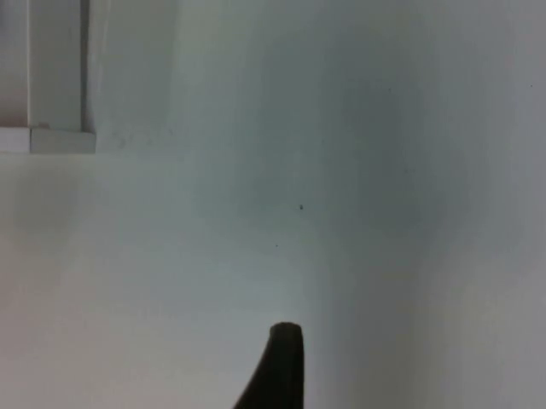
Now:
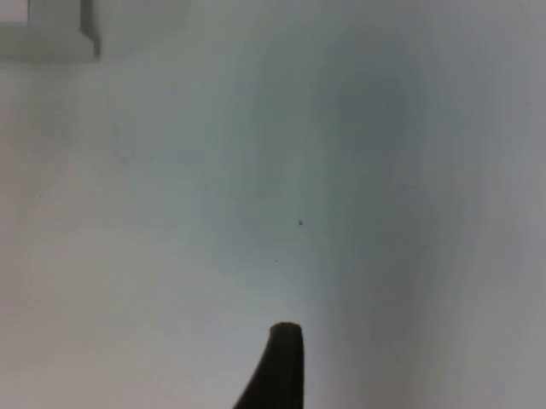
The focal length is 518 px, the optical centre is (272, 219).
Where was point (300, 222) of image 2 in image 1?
[300, 207]
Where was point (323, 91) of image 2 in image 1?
[325, 73]
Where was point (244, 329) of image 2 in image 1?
[243, 314]
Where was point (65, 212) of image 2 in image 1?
[63, 196]
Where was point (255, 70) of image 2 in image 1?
[255, 51]
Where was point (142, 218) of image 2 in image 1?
[140, 202]
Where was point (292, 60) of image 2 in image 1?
[293, 41]
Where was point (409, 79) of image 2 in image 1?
[412, 61]
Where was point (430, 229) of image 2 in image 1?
[432, 214]
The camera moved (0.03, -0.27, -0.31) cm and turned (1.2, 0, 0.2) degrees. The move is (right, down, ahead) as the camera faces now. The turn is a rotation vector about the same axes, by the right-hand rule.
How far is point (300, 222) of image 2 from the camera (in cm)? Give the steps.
Same point in image 1: (300, 207)
Lens distortion: small
Corrected for the turn = (300, 207) rotated by (-1.2, 0, -0.2) degrees = (300, 218)
Parallax in y = 218 - 222 = -4 px, too small to triangulate
Estimated depth ≈ 31.6 cm
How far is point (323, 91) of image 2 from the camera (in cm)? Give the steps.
Same point in image 1: (325, 73)
Lens distortion: small
Corrected for the turn = (325, 73) rotated by (-1.2, 0, -0.2) degrees = (324, 84)
Parallax in y = 84 - 91 = -7 px, too small to triangulate
Estimated depth ≈ 31.6 cm
